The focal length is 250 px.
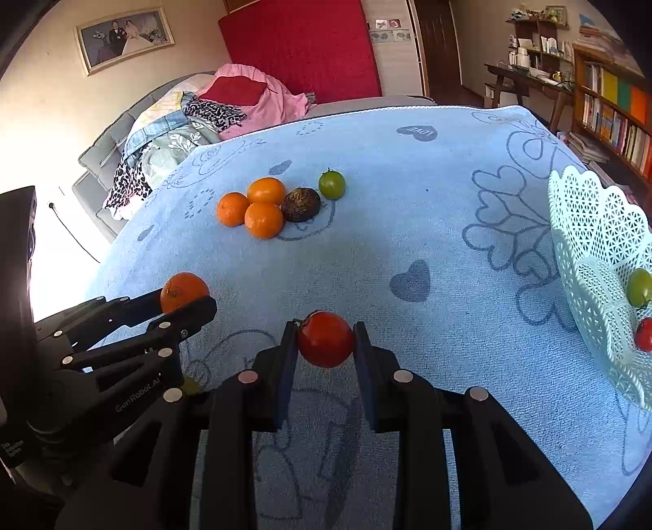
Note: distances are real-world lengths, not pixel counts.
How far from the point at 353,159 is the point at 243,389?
0.305 meters

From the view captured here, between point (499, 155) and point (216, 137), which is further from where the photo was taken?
point (216, 137)

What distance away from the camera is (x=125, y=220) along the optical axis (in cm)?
121.6

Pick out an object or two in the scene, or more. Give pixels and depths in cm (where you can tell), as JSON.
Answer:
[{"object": "green fruit", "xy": [639, 288]}, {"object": "pale lattice basket", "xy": [591, 261]}, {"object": "red tomato", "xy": [325, 338], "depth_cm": 10.8}]

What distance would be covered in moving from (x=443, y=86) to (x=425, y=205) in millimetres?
5213

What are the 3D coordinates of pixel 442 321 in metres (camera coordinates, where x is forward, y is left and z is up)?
(0.151, -0.080, -0.036)

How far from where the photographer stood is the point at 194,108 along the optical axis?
1.071 metres

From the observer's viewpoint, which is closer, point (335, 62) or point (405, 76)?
point (335, 62)

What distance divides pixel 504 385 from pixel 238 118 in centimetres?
148.1

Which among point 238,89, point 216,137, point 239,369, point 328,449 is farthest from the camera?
point 238,89

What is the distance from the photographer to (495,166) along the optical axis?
0.234 meters

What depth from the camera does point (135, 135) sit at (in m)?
0.865

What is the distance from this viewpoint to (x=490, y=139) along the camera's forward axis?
0.882 feet

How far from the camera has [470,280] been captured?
0.533 feet

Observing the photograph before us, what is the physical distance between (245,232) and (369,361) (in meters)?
0.213

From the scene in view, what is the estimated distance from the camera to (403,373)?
7.6 cm

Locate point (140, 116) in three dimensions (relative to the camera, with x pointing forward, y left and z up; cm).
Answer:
(96.8, 106.6, 87.9)

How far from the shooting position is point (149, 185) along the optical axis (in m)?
0.876
